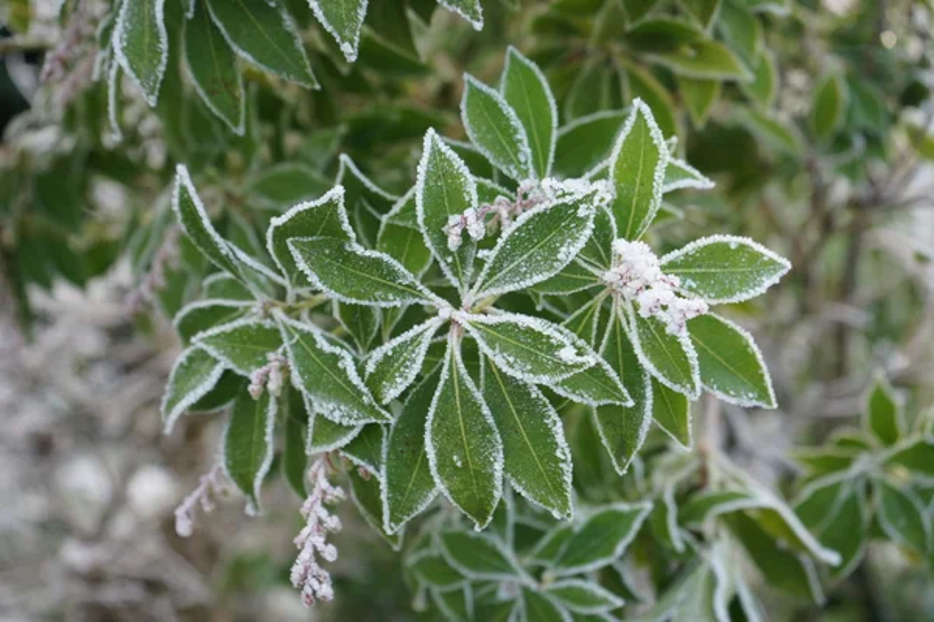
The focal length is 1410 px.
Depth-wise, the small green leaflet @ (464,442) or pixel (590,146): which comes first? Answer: The small green leaflet @ (464,442).
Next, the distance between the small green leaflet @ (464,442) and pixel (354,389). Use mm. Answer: 36 mm.
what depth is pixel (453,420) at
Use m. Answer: 0.407 m.
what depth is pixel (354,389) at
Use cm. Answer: 41.1 cm.
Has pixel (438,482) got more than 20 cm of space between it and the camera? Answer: Yes.
